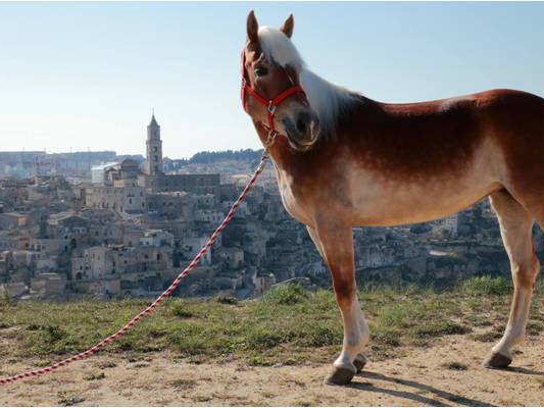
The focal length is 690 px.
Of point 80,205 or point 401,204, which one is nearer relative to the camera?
point 401,204

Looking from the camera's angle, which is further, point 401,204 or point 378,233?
point 378,233

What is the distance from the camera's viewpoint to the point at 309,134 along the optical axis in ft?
12.8

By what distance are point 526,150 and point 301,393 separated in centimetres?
199

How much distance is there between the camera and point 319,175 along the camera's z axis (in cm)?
411

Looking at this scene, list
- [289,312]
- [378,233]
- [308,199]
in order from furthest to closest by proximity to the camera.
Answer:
[378,233], [289,312], [308,199]

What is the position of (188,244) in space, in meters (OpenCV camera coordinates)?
(-7.22, 3.48, 59.57)

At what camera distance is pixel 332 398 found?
3.98 m

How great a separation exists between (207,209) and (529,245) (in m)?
72.3

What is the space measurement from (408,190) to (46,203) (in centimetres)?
7300

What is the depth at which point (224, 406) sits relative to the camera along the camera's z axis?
12.7 ft

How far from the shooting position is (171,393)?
164 inches

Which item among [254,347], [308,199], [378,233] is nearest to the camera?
[308,199]

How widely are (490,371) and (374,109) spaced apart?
1.90m

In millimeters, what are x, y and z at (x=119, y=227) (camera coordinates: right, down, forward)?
(-13541, 2137, 61654)

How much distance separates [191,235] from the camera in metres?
63.8

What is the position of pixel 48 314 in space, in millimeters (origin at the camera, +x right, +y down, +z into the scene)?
(-2188, 1085, 6803)

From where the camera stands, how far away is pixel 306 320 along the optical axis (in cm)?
599

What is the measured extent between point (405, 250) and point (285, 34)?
58.2 meters

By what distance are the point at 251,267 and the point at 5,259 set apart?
18525mm

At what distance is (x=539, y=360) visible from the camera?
475cm

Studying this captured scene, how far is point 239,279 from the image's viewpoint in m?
50.1

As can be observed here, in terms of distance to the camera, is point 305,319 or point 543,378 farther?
point 305,319
